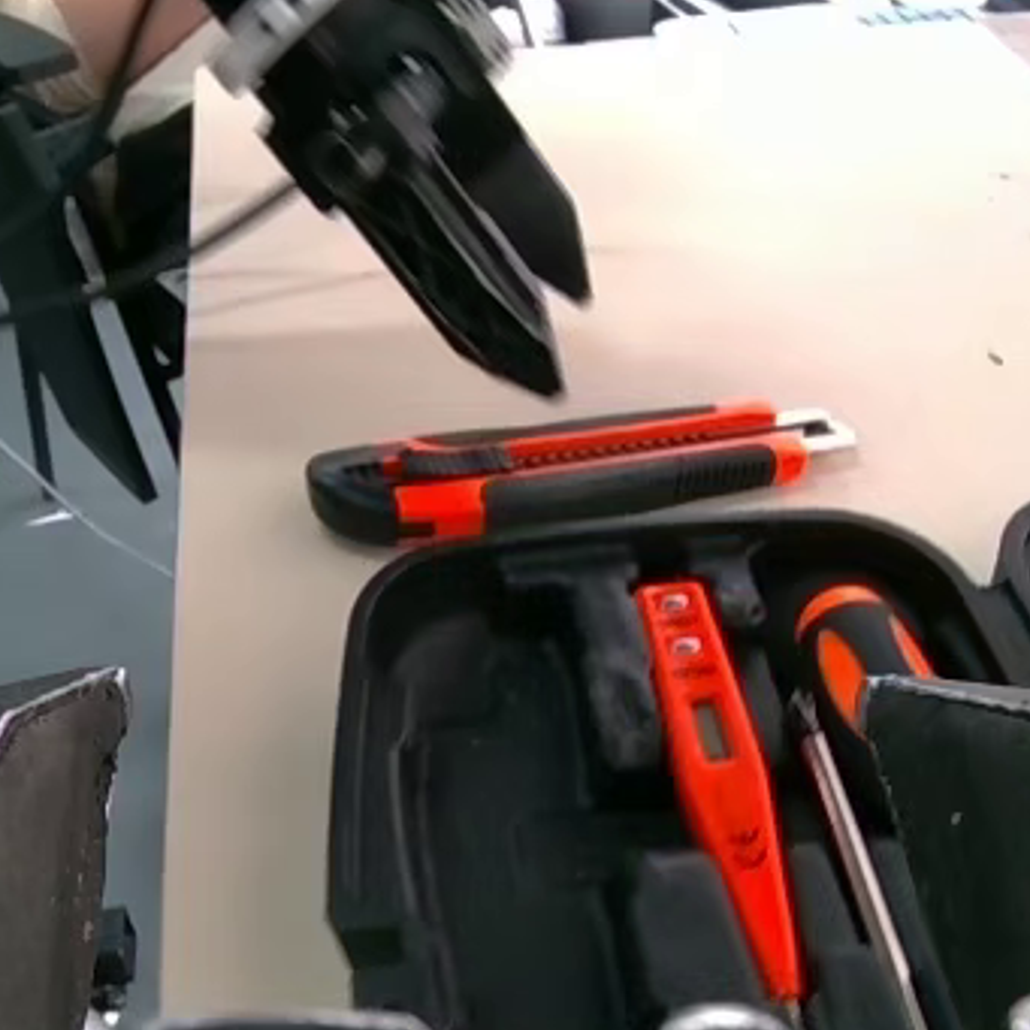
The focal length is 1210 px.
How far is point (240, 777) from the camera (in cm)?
27.6
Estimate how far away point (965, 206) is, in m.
0.460
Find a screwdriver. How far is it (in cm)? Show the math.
Location: (717, 762)
Opposite edges: (683, 812), (772, 784)
Size in pixels = sqrt((772 - 683)**2 + (812 - 784)**2) = 93 px
Actual size ~ 1.9 cm
Depth = focal length * actual size / size in pixels = 1210 * 1.9 / 93 = 24.7 cm
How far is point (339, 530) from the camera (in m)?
0.329
